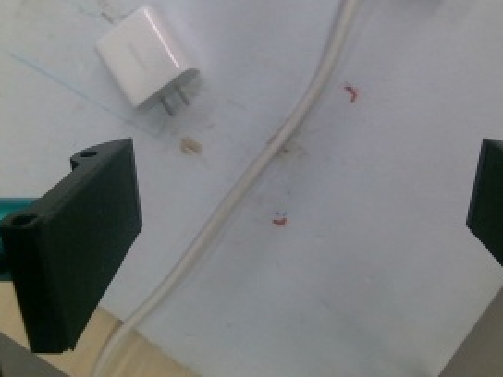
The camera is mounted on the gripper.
**Question:** teleop here, will the adapter at pixel [148, 56] fit between the pads at 3 cm open?
(A) No (B) Yes
**Answer:** A

**Question:** What's the range from the camera to the adapter at pixel [148, 56]?
(A) 91 cm (B) 24 cm (C) 47 cm
**Answer:** B

